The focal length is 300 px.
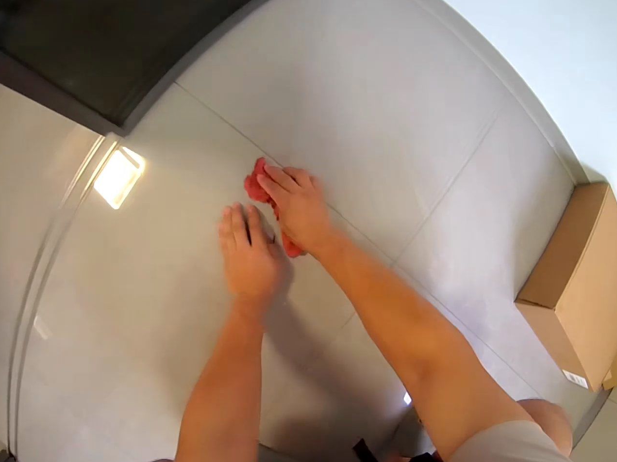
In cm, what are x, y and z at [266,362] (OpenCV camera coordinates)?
(-8.3, 24.6, 51.8)

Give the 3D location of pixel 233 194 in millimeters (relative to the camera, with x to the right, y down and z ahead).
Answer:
(-133, -65, 517)

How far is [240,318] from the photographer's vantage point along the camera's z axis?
420 millimetres

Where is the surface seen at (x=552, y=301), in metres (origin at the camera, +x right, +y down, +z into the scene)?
(0.515, 0.146, 0.463)

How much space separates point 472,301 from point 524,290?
0.503 feet

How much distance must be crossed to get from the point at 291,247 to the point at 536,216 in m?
0.591

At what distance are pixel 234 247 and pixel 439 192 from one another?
404 mm

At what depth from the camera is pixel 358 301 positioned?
0.375 metres

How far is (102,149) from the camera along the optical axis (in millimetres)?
487

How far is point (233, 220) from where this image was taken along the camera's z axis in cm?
49.1

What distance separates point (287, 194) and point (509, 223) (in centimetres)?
49.9

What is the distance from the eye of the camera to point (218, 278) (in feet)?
1.627

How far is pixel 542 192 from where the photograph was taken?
0.572 m

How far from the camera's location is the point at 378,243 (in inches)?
21.41

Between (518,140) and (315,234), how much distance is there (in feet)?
1.793

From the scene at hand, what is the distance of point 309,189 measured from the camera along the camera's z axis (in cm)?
47.6

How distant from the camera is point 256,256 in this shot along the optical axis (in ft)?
1.578
